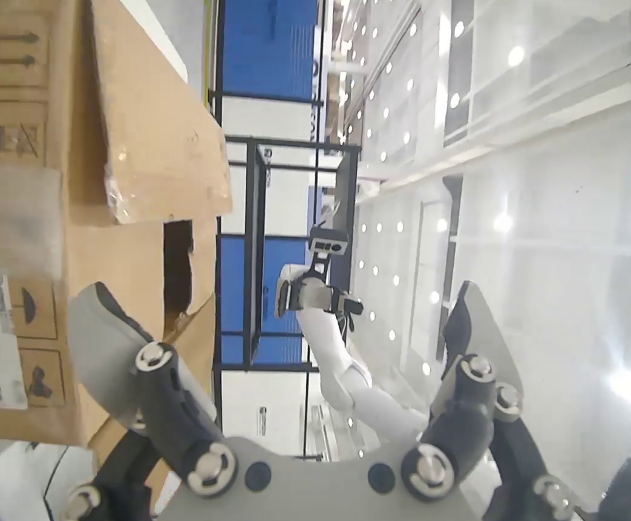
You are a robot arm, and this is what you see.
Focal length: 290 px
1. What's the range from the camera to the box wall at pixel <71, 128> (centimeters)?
12.8 cm
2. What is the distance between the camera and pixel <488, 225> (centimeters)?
457.6 cm
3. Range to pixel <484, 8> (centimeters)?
385.5 cm
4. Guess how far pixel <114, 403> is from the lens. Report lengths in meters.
0.077 m
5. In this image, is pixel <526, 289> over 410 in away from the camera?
nope
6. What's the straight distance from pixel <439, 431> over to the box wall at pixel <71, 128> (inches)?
7.2 in
